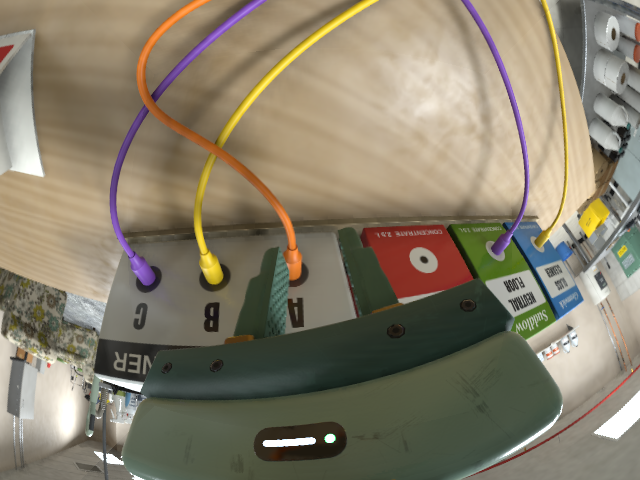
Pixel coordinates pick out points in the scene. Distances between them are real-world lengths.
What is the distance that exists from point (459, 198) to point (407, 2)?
22.3 centimetres

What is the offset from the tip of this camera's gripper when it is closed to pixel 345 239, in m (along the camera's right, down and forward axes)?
(0.019, -0.007, -0.019)

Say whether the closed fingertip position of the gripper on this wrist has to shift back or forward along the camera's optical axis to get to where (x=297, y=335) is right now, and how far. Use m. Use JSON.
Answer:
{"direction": "back", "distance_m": 0.089}

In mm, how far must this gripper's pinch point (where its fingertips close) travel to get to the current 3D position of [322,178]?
88

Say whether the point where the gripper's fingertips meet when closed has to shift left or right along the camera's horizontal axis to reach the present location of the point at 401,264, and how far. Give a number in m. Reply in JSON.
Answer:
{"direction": "right", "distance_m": 0.085}

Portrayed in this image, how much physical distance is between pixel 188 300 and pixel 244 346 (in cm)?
15.2

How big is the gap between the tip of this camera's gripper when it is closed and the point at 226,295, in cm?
9.4

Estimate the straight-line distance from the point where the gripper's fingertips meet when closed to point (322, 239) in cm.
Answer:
9.2

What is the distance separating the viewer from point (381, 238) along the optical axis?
252 mm

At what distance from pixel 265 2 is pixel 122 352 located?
0.909ft

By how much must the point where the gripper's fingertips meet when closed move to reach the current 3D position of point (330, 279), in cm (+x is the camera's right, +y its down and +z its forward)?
(1.4, 2.8, 6.2)

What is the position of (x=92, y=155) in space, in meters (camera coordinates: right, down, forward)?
(-0.201, -0.075, 0.141)

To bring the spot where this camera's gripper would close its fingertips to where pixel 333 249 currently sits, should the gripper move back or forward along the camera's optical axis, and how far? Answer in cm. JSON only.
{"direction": "forward", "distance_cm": 8.5}

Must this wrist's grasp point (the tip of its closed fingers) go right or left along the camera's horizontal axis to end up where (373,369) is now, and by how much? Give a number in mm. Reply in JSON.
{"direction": "right", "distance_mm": 17}

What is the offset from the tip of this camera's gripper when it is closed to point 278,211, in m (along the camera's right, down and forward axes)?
(-0.023, -0.026, 0.006)

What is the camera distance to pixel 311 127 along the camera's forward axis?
0.17 metres

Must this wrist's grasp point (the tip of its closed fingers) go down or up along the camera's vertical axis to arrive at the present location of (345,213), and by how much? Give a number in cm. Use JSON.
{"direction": "up", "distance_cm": 3.5}

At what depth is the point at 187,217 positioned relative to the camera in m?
0.22

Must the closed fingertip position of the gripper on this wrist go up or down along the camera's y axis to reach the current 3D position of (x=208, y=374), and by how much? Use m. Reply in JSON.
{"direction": "down", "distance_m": 0.031}

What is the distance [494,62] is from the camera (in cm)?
13.3
